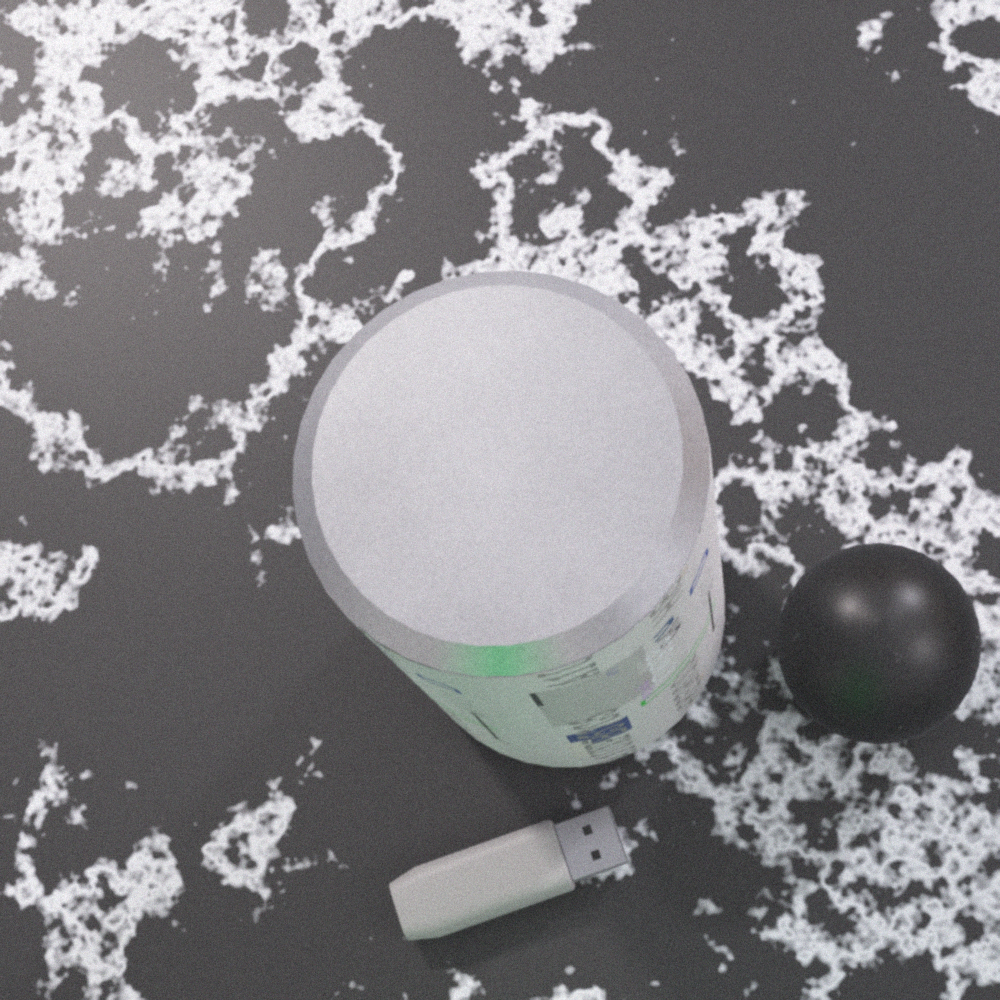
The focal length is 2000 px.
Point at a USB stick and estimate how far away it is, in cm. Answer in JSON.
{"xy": [505, 874], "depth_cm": 40.5}
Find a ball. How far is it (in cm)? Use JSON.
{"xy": [879, 643], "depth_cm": 37.7}
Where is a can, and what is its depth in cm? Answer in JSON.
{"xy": [520, 512], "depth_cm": 30.7}
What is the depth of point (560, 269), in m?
0.446
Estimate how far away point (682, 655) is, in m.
0.359
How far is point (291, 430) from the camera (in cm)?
44.5
